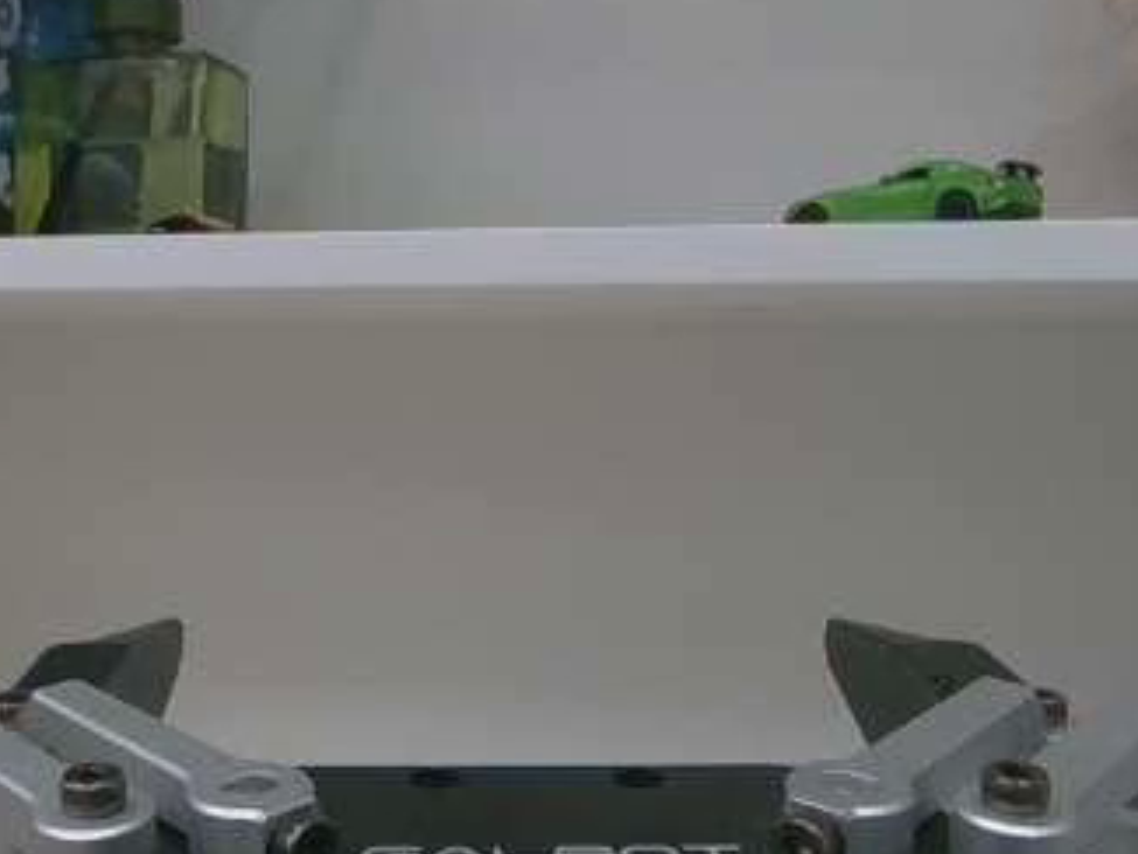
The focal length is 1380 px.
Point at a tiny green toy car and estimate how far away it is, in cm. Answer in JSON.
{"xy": [933, 187], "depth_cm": 43.6}
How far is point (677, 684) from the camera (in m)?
0.645
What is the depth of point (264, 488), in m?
0.685
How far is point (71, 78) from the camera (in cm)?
58.4
